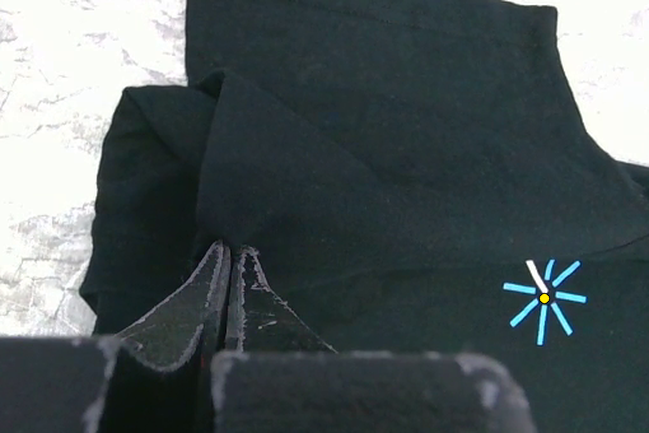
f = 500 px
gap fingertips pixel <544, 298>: 19.4 cm
